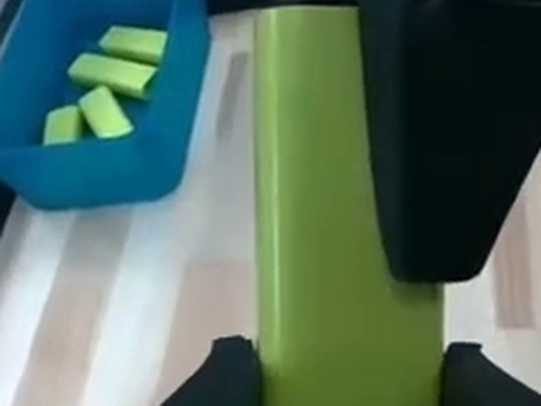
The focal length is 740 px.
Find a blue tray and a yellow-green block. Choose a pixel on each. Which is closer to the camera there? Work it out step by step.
Blue tray: pixel (145, 147), depth ≈ 43.8 cm
Yellow-green block: pixel (338, 285), depth ≈ 9.5 cm
Compare the depths: 9.5 < 43.8
Answer: yellow-green block
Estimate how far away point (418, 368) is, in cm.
9.6
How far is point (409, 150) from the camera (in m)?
0.086
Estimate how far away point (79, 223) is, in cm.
48.5
